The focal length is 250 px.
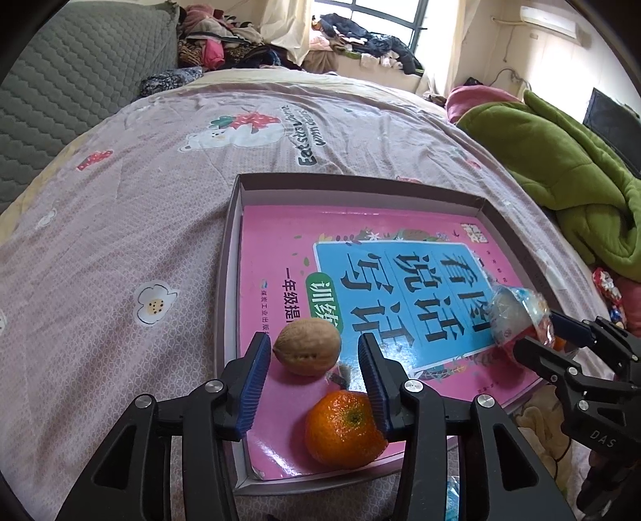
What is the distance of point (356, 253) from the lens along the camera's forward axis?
19.9cm

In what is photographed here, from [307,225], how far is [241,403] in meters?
0.17

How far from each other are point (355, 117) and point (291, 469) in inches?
21.84

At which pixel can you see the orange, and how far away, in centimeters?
[344, 429], 8.9 centimeters

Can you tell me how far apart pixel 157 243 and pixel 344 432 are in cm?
18.5

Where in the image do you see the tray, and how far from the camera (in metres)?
[352,186], 0.228 metres

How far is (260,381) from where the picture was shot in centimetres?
9.6

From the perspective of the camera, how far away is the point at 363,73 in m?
1.92

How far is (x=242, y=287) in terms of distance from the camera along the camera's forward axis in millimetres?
163

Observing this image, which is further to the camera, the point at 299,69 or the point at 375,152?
the point at 299,69

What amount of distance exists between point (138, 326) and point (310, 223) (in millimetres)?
159

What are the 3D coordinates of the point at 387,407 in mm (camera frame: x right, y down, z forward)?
(23, 43, 70)

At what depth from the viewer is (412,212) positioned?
249 millimetres

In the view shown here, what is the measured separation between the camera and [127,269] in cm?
14.8

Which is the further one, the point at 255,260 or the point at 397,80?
the point at 397,80

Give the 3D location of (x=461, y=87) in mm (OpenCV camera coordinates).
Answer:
(479, -620, 535)

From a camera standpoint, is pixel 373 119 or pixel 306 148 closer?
pixel 306 148

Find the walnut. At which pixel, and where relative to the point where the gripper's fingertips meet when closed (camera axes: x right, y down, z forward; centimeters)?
(307, 346), offset (-0.4, -0.1, -1.6)

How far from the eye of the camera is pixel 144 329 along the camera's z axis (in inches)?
4.94

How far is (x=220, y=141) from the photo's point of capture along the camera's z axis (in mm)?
288
